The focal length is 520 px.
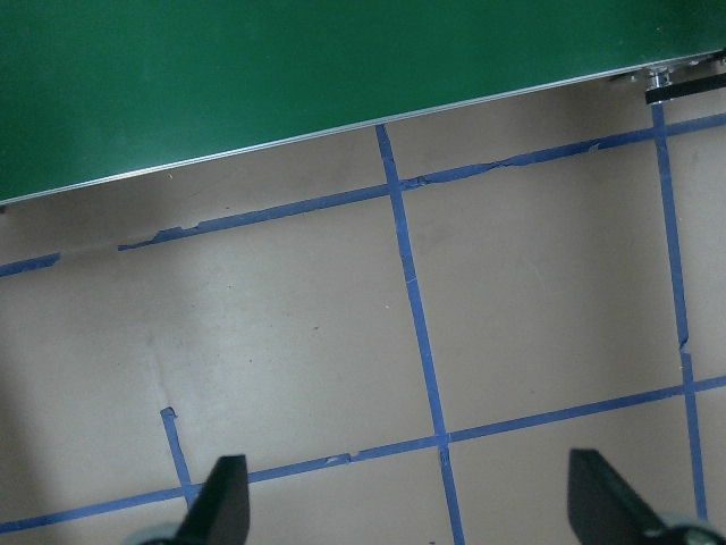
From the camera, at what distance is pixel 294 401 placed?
48.9 centimetres

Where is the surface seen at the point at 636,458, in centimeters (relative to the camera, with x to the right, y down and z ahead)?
(26.0, 18.0, 50.5)

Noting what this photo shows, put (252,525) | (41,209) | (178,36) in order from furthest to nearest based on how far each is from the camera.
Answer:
(252,525) > (41,209) > (178,36)

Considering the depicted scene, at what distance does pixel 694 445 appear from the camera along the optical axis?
504 mm

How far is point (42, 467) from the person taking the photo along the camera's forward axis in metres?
0.492

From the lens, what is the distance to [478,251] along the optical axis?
472 millimetres

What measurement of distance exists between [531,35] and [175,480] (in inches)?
19.32

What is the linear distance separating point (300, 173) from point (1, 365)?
324 millimetres

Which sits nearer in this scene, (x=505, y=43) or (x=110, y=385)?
(x=505, y=43)

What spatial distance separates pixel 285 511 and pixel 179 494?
0.334 feet

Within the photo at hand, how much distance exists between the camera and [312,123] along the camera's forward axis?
1.253ft

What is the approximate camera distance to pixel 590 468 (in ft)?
0.432

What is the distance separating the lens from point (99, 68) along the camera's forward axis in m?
0.376

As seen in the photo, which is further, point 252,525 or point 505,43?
point 252,525

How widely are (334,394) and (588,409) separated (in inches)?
9.48

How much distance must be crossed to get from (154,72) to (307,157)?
136 millimetres

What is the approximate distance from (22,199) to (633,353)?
20.90 inches

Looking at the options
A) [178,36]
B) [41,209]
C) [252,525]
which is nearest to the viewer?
[178,36]

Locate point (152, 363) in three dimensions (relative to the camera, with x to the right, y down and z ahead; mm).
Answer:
(-197, 84, 480)

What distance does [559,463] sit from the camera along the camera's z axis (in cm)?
50.4

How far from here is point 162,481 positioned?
49.7 cm

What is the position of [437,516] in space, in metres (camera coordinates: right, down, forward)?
(0.068, 0.237, 0.509)

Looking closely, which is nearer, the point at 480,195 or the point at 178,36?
the point at 178,36
